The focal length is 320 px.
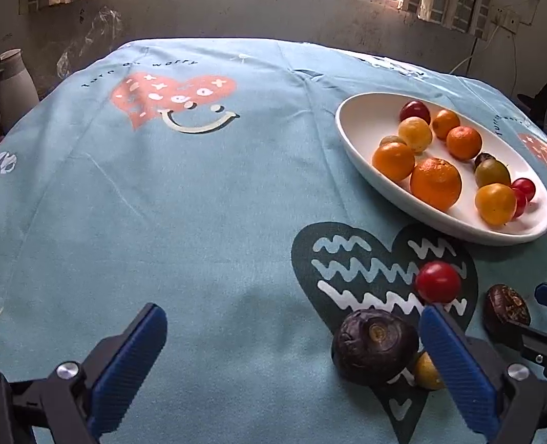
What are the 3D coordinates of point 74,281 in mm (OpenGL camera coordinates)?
(-125, -38, -166)

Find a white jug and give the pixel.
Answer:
(13, 86)

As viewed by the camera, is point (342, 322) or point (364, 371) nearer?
point (364, 371)

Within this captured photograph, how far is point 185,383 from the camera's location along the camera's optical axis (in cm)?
14.1

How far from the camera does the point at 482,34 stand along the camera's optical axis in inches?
29.35

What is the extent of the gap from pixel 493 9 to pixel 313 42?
763 millimetres

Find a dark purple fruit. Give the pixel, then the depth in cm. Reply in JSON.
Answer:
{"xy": [377, 347], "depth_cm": 14.7}

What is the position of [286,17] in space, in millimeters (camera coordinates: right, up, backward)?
(35, 688, -899)

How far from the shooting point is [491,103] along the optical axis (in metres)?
0.48

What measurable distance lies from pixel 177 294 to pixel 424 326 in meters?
0.13

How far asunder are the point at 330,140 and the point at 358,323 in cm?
20.0

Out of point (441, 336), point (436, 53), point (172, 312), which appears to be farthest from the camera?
point (436, 53)

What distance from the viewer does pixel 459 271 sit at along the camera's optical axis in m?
0.21

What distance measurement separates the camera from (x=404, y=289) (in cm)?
19.4

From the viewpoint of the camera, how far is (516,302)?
16.5cm

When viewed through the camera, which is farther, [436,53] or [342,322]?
[436,53]

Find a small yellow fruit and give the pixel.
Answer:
(426, 371)

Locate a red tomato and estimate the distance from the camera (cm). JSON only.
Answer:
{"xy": [438, 283], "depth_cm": 17.8}

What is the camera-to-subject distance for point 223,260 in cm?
19.5

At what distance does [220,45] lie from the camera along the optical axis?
0.50 meters

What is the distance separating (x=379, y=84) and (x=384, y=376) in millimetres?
414
